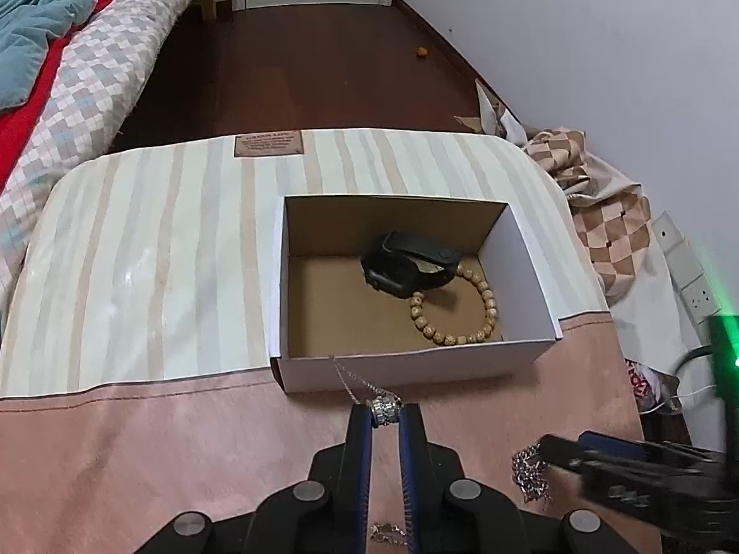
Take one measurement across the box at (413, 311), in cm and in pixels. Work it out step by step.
True span ≈ 13.5 cm
Endpoints: (407, 197), (417, 383)
Apparent span = √((417 - 407)² + (383 - 197)²) = 186 px
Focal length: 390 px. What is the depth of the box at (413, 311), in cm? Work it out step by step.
Depth = focal length × true span / apparent span = 390 × 13.5 / 186 = 28.3 cm
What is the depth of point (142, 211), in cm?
31.5
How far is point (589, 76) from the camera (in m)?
0.81
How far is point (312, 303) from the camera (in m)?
0.30
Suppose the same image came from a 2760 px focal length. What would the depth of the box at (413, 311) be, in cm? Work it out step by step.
Depth = focal length × true span / apparent span = 2760 × 13.5 / 186 = 200.3 cm
